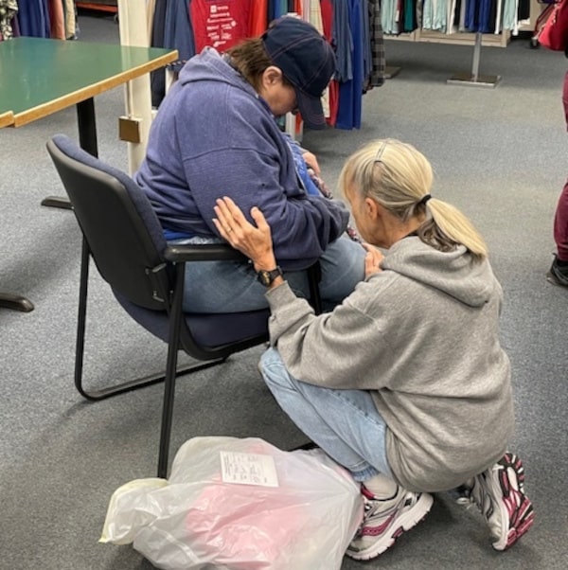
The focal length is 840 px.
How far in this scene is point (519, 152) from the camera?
14.6ft

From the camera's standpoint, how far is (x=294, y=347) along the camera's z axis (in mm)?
1695

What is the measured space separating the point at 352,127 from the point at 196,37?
103 centimetres

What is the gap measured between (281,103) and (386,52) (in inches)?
209

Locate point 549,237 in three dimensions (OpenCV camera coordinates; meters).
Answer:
(1.08, -0.19, 3.42)

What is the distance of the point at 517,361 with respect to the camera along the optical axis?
2.51m

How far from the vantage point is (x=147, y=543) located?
5.32ft

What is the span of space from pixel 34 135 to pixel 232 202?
321 centimetres

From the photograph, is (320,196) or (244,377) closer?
(320,196)

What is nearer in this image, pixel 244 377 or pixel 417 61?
pixel 244 377

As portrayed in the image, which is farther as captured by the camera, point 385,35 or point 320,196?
point 385,35

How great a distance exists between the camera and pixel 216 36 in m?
3.70

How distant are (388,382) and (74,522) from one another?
2.52 ft

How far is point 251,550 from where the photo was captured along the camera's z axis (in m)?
1.55

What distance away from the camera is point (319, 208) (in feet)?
6.06

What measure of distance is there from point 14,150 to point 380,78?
1953mm

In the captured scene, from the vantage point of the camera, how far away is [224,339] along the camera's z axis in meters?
1.84

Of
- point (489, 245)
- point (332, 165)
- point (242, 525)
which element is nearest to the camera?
point (242, 525)

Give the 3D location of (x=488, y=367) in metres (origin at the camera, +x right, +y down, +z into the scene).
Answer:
(0.39, 0.16, 1.61)

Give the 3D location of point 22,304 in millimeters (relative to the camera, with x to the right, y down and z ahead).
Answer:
(-844, 63, 2723)

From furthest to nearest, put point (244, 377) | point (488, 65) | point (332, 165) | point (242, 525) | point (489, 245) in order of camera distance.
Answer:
1. point (488, 65)
2. point (332, 165)
3. point (489, 245)
4. point (244, 377)
5. point (242, 525)

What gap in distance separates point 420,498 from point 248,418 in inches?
22.9

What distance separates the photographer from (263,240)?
1695mm
